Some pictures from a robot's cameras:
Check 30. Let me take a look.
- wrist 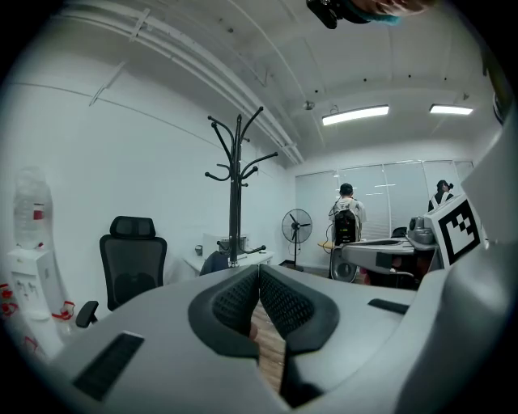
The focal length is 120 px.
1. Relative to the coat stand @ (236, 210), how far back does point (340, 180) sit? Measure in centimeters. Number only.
210
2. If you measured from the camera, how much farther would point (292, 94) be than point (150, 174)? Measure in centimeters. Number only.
120
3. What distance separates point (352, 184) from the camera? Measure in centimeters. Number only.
247
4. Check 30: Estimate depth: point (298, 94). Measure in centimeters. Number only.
211
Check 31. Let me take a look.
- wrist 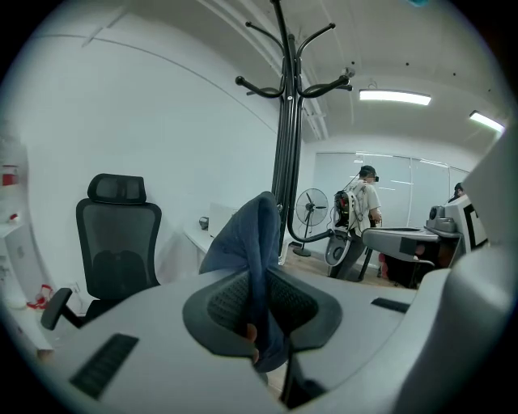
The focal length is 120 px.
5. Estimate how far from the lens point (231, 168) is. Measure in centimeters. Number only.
129
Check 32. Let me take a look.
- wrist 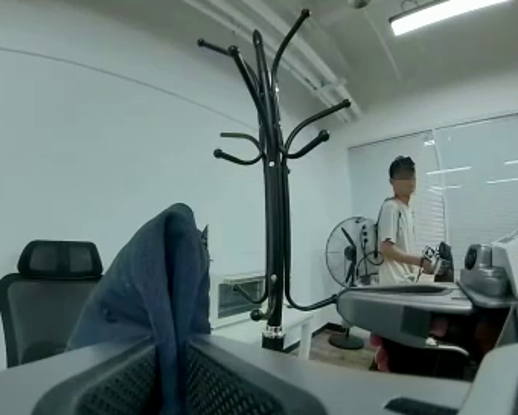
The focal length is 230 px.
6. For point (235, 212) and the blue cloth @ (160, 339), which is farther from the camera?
point (235, 212)
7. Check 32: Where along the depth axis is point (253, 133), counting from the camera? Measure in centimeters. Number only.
215
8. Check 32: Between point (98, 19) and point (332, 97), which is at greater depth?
point (332, 97)
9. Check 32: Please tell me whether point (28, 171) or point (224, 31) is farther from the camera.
point (224, 31)
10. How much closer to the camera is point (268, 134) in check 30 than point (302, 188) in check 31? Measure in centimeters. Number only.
68
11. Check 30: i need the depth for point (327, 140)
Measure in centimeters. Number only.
290
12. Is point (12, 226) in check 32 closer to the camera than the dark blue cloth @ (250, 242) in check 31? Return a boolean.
false
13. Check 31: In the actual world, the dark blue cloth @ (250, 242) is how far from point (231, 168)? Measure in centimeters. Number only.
130
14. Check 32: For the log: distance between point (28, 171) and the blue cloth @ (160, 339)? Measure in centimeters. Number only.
122
